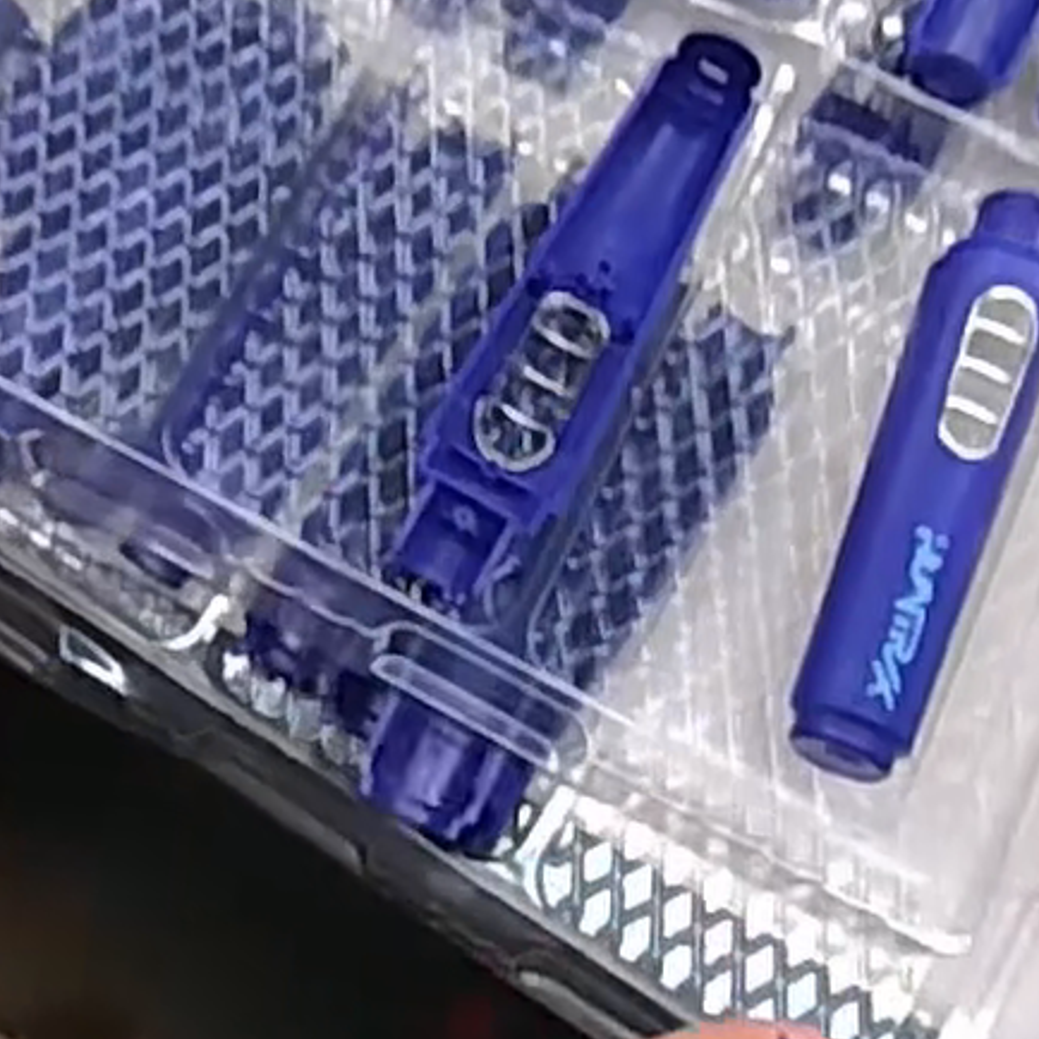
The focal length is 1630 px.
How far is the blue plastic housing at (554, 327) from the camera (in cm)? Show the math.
Edges: (726, 36), (428, 604)
Physical size ≈ 17.6 cm
Size in pixels = √((726 − 428)² + (604 − 36)²) = 641 px
Depth = focal length × physical size ÷ size in pixels = 1630 × 17.6 ÷ 641 = 44.8 cm
